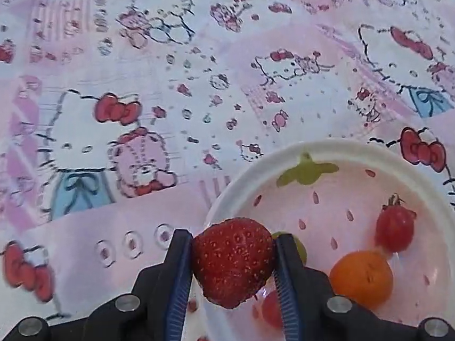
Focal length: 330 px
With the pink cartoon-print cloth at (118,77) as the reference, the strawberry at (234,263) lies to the right in the picture.
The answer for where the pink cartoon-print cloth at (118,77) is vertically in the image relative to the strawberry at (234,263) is up.
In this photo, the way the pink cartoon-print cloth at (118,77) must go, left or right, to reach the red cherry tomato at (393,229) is right.
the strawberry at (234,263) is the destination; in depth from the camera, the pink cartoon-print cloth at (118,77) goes closer
